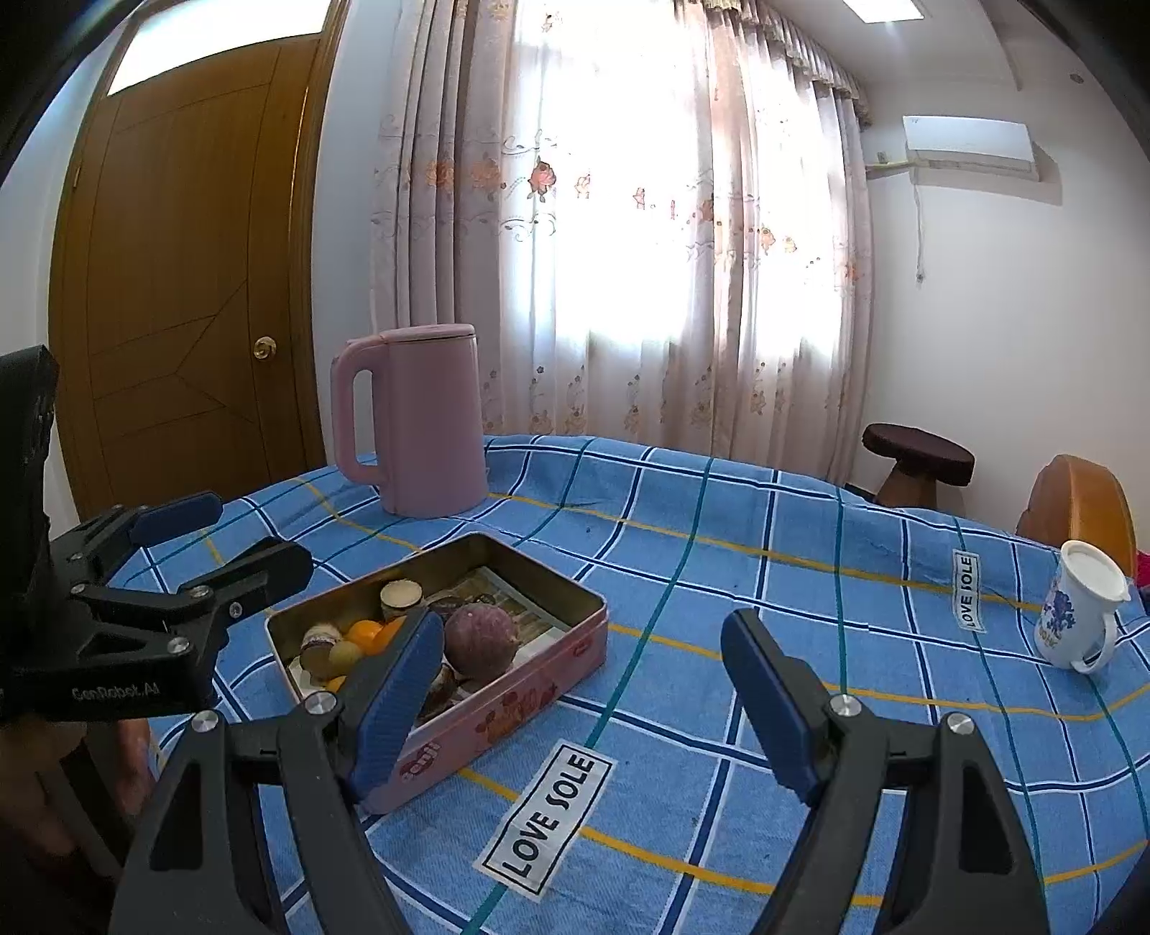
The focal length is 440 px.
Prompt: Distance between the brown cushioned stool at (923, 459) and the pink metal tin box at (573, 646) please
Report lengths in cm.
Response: 199.5 cm.

